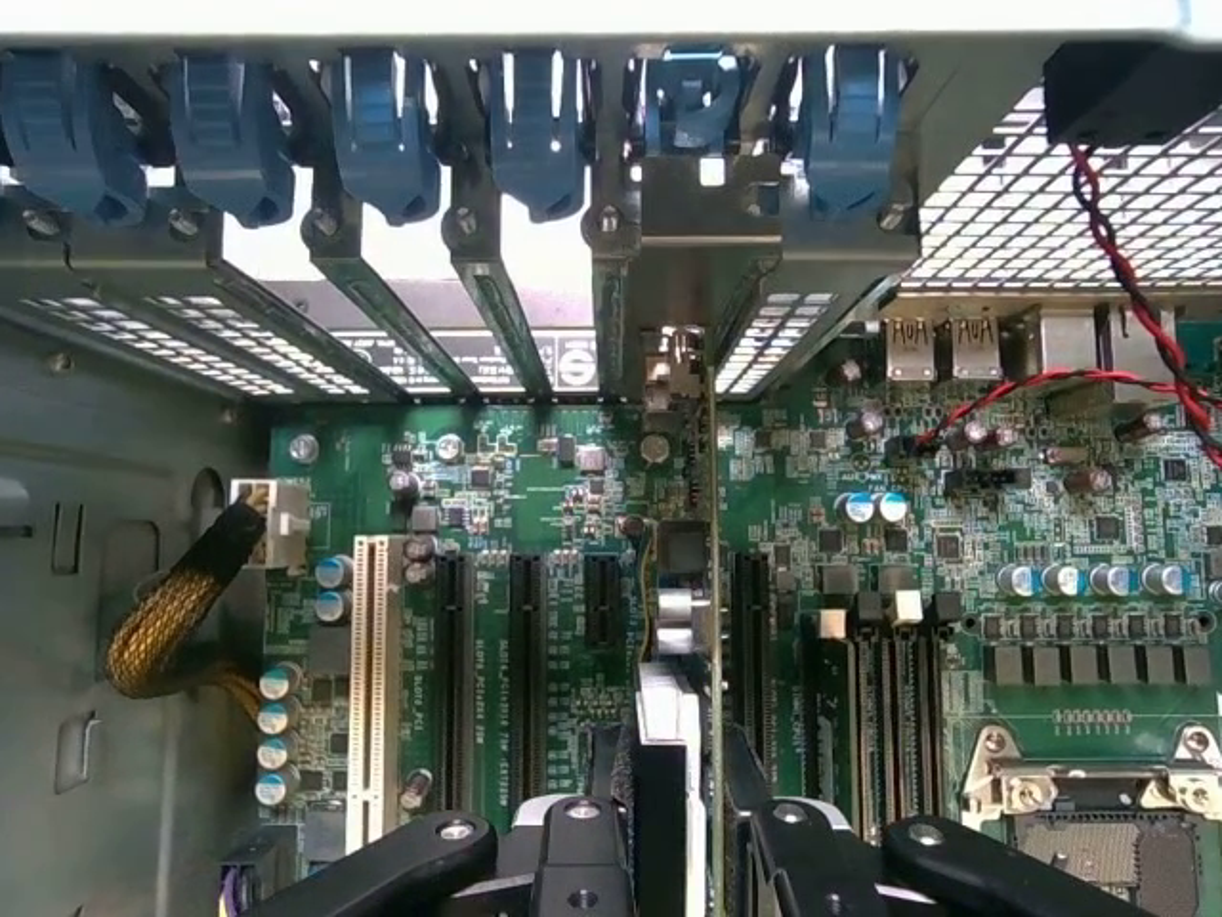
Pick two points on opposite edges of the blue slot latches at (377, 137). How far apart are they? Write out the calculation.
True span: about 1.2 cm
Edge pixels: (337, 144), (427, 129)
Apparent span = sqrt((427 - 337)^2 + (144 - 129)^2) = 91 px
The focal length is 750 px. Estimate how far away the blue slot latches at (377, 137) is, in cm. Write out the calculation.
Distance = focal length * true span / apparent span = 750 * 1.2 / 91 = 9.9 cm
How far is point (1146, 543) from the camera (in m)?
0.212
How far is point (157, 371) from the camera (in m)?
0.170
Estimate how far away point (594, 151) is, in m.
0.104
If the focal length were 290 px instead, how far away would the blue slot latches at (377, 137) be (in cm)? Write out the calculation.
Distance = focal length * true span / apparent span = 290 * 1.2 / 91 = 3.8 cm
